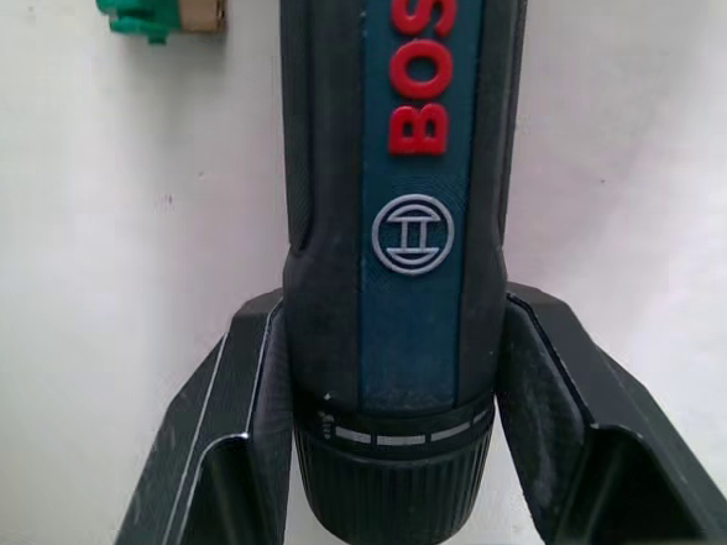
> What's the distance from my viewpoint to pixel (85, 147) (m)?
Roughly 0.111m from the viewpoint.
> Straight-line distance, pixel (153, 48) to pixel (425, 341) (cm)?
roughly 8.2cm
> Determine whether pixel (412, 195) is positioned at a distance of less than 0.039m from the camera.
No
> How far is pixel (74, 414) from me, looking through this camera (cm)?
I'd say 14.2cm.
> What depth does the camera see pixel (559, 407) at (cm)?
Estimated at 6.6cm.
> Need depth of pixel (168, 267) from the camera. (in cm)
11.6cm or so.
